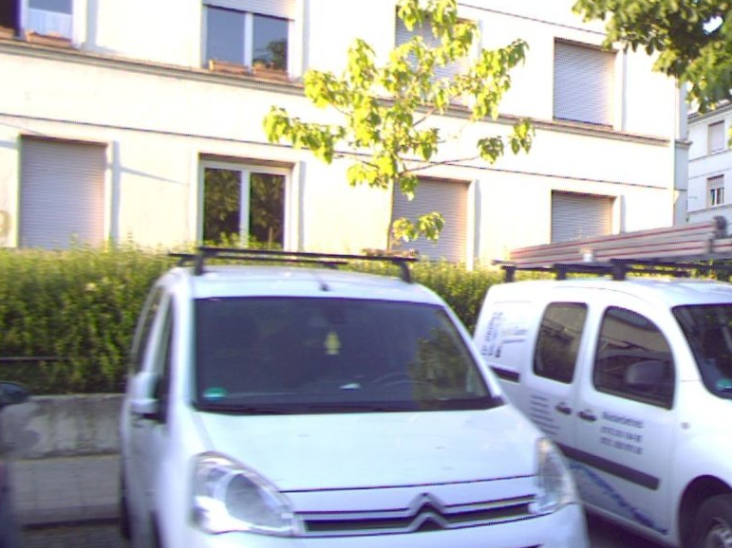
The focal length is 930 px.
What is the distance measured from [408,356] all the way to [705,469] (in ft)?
6.63

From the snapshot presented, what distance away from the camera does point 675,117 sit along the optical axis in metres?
19.9

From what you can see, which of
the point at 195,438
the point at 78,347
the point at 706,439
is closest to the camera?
the point at 195,438

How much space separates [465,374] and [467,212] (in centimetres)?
1374

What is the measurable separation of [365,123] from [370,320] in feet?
28.2

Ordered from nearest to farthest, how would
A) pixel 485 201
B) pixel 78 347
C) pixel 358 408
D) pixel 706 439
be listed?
pixel 358 408 < pixel 706 439 < pixel 78 347 < pixel 485 201

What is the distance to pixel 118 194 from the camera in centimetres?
1641

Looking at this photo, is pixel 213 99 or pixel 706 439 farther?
pixel 213 99

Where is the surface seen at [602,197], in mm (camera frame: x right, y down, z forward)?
(5008, -1577, 19433)

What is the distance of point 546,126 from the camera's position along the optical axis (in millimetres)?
18897

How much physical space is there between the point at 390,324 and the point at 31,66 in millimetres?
11937

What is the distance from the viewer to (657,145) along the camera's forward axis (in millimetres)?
19750

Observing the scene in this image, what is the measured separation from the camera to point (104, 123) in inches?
645

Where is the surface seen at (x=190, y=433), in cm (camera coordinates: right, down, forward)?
(-67, 61, 393)

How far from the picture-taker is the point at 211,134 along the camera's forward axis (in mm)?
16897

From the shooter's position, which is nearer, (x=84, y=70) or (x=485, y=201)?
(x=84, y=70)

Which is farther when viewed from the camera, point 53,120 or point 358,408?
point 53,120

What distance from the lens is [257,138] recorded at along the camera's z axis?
17135 millimetres

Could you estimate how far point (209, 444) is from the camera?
12.4 ft

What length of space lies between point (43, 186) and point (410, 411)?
1323 centimetres

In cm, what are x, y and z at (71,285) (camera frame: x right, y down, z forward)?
(-263, 12, 949)

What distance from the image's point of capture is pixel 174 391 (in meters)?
4.32

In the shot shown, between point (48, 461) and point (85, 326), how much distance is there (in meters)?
1.30
